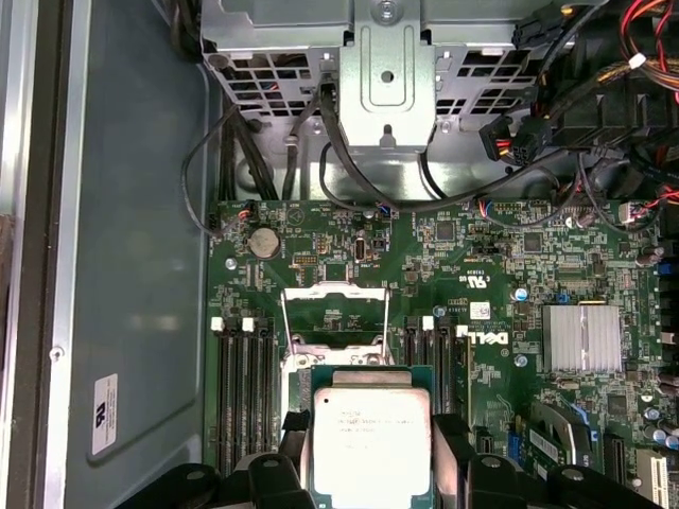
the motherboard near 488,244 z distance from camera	11.1 inches
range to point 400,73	8.2 inches
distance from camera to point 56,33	5.8 inches
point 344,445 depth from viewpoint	5.7 inches
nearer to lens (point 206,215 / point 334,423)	Point 334,423
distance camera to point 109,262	6.8 inches
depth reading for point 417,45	8.3 inches
